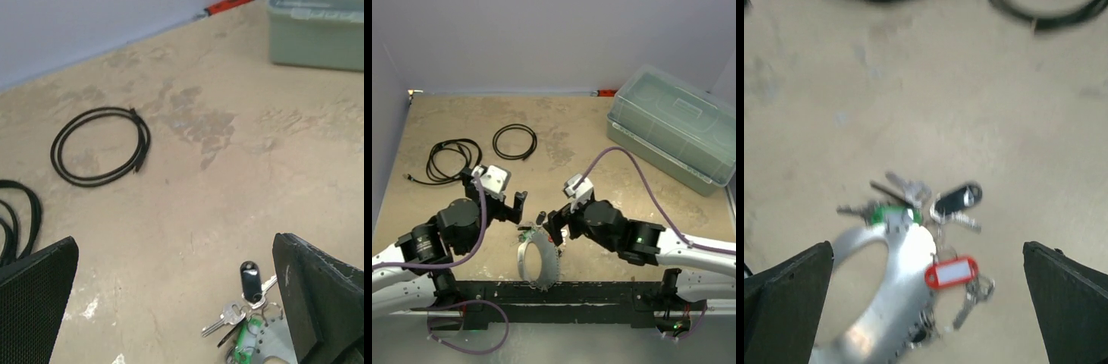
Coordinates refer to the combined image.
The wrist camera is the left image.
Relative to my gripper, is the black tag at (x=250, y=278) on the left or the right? Right
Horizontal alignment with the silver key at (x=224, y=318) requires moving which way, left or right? Right
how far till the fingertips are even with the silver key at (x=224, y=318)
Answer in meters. 0.050 meters
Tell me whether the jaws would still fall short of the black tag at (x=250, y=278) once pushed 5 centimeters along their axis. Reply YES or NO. YES
